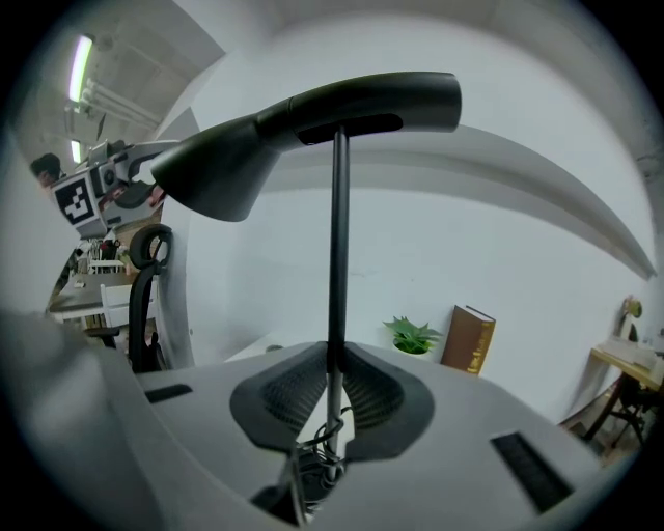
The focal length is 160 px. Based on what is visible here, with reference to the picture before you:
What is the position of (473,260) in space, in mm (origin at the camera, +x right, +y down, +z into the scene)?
(438, -12, 395)

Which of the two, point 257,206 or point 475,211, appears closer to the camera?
point 475,211

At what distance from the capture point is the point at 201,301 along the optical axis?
519 millimetres

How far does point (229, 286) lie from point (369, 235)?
24.96 inches

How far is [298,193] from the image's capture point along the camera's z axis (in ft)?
1.79

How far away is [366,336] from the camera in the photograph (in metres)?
0.48

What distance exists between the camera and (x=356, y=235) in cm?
49.2

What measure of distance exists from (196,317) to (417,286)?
821mm

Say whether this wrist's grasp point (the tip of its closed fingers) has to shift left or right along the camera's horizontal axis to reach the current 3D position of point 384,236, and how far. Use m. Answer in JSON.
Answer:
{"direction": "right", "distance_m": 0.165}

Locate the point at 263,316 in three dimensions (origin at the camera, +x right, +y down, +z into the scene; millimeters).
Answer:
(-285, 212, 585)

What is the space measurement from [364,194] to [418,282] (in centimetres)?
32.8

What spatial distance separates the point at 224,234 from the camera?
60.7 centimetres

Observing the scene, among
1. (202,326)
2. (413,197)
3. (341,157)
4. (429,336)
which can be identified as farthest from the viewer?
(202,326)

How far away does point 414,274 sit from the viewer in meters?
0.45

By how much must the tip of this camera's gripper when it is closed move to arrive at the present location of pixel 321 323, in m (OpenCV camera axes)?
(-0.036, 0.149, 0.414)

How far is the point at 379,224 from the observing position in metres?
0.47

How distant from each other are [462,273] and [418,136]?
1.438ft

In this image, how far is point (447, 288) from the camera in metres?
0.42

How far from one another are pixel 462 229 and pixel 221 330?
103.6cm

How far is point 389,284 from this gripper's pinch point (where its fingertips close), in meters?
0.40

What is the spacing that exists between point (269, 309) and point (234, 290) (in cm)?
20.1

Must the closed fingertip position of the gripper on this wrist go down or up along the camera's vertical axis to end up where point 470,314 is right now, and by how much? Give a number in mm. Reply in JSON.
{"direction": "down", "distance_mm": 78}

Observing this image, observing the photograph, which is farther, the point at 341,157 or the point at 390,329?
the point at 390,329

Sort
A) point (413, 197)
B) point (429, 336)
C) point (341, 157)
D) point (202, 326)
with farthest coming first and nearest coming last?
point (202, 326), point (413, 197), point (429, 336), point (341, 157)

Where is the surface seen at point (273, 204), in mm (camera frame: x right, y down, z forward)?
(-238, -236, 575)

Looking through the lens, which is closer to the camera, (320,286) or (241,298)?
(320,286)

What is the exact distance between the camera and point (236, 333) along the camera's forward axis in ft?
2.06
